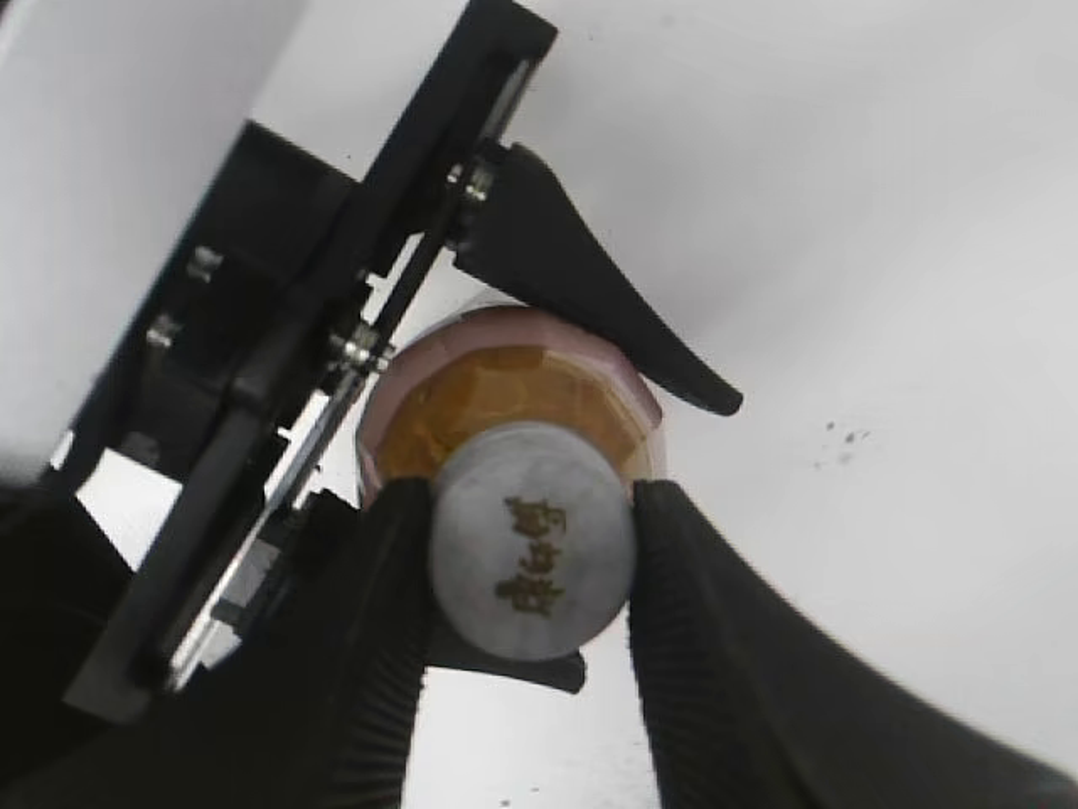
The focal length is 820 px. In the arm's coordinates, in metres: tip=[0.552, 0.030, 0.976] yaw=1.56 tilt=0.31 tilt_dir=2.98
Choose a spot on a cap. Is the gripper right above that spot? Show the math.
Cap: pixel (533, 567)
Spot straight below the gripper: (535, 547)
Error right in the picture ~ -0.001 m
Error up in the picture ~ 0.003 m
Picture right, in the arm's axes = (cos(yaw), sin(yaw)) = (cos(1.56), sin(1.56)) = (0.011, 1.000)
Picture up, in the arm's axes = (-sin(yaw), cos(yaw)) = (-1.000, 0.011)
Move = error right * picture right + error up * picture up = -0.001 * (0.011, 1.000) + 0.003 * (-1.000, 0.011) = (-0.003, -0.001) m
New position = tip + move = (0.552, 0.030) + (-0.003, -0.001) = (0.549, 0.029) m
Distance to move = sqrt((-0.003)**2 + (-0.001)**2) = 0.003 m
Lined up (within 0.02 m)? 0.003 < 0.02, so yes
